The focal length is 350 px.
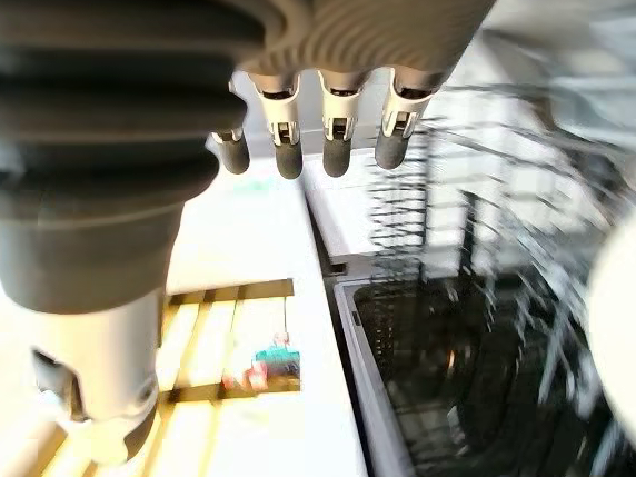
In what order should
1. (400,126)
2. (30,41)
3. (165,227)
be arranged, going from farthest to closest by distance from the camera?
(400,126)
(165,227)
(30,41)

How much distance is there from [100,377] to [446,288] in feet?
1.72

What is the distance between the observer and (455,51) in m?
0.09

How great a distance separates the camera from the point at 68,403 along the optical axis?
0.217ft

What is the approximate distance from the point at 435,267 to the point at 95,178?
0.54 metres

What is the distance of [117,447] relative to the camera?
0.258 ft

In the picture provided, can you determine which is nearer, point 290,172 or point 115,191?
point 115,191

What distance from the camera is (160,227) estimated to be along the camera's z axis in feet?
0.20

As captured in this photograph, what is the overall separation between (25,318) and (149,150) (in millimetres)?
40

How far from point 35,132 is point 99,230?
15 millimetres

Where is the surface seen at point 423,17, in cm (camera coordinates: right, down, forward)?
(2.1, -4.5, 7.8)

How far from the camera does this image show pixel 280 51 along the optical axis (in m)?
0.08

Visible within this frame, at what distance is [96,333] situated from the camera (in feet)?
0.20

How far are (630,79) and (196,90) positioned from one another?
276mm

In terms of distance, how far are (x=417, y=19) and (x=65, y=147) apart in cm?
7.2

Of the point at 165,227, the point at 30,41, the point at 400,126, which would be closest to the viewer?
the point at 30,41

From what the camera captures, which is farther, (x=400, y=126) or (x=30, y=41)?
(x=400, y=126)

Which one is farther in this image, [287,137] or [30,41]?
[287,137]

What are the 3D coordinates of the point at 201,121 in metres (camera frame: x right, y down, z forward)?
(-0.020, -0.020, 0.061)

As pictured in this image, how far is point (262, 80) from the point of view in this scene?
0.362 ft

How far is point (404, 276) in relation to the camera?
1.775 feet

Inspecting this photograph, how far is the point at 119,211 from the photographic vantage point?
0.172 ft

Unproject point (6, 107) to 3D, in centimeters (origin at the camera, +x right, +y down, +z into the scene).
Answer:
(-4.0, -1.7, 4.3)
